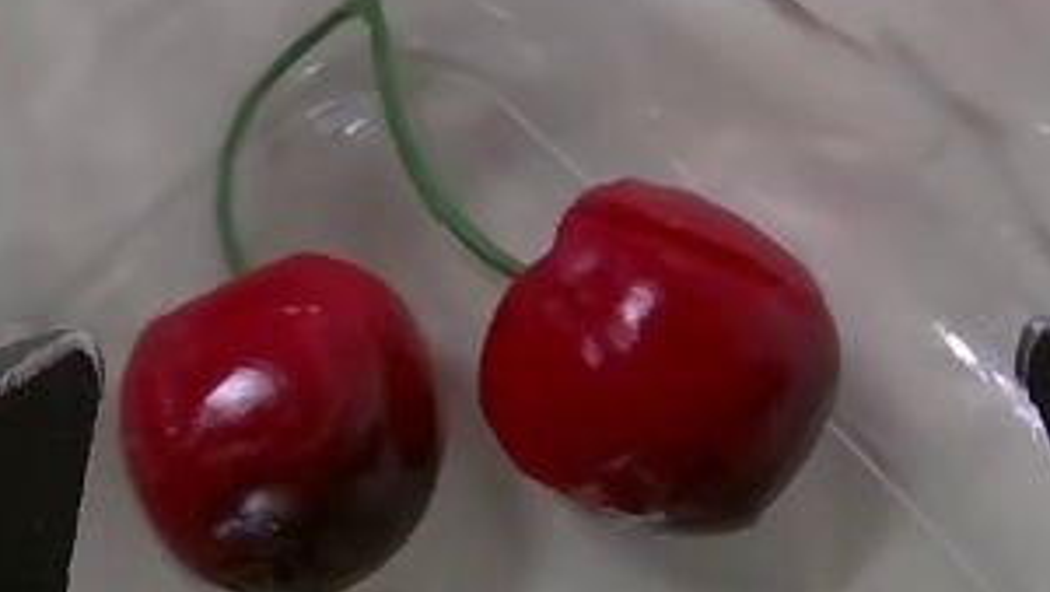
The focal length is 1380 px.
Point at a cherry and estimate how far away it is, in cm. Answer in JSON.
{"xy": [663, 355], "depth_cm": 11.3}
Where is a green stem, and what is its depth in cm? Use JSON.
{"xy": [365, 5], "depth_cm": 14.8}
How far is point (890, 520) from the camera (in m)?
0.13
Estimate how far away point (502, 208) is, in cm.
14.0
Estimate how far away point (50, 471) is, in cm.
9.1
